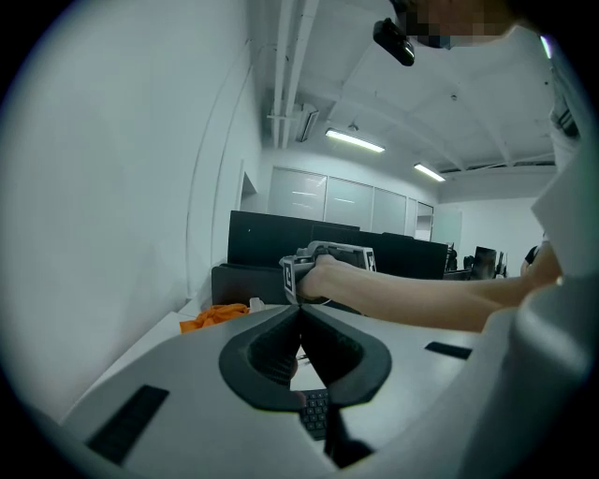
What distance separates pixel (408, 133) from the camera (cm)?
229.9 centimetres
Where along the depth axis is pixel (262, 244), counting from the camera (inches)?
23.7 inches
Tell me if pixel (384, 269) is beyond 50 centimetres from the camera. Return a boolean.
False
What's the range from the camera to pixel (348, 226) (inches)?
27.1 inches
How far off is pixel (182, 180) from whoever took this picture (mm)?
537 millimetres
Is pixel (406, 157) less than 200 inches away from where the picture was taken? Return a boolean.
True
